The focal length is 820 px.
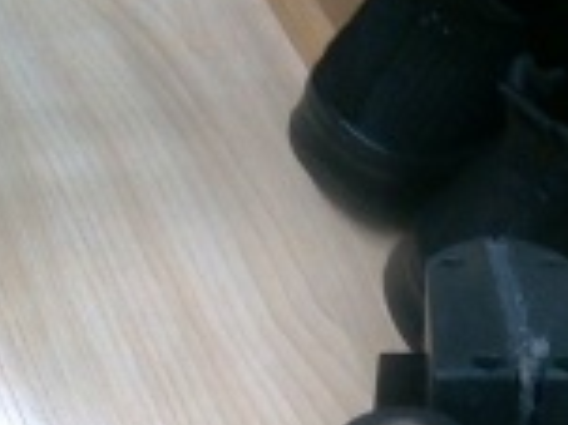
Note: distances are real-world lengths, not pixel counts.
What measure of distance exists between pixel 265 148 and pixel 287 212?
3.7 cm

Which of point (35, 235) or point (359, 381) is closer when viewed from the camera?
point (359, 381)

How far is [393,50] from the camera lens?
0.293 m

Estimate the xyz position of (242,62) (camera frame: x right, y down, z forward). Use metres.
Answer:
(-0.018, -0.073, 0.413)

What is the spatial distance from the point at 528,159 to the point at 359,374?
0.120 meters

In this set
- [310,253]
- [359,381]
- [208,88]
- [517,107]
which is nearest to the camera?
[517,107]

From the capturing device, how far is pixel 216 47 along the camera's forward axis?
420mm

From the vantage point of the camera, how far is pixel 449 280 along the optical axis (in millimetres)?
106

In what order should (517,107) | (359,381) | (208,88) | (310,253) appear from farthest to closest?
(208,88) > (310,253) > (359,381) > (517,107)

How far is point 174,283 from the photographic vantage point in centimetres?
33.8

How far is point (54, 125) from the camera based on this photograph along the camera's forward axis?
15.21 inches

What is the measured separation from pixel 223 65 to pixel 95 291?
0.444 feet

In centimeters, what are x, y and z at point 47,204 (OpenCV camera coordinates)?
(-9.7, -0.2, 36.1)

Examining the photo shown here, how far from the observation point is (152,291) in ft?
1.102

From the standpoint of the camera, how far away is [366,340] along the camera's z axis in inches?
12.71

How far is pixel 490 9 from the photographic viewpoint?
267 mm

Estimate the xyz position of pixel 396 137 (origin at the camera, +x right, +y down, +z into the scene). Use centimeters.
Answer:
(4.3, -2.8, 30.7)

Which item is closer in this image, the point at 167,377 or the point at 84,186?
the point at 167,377

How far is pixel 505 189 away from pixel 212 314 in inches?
5.31

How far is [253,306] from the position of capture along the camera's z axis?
332mm

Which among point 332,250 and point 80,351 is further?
point 332,250

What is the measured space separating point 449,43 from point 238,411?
0.503ft

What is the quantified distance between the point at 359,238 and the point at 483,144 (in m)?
0.074
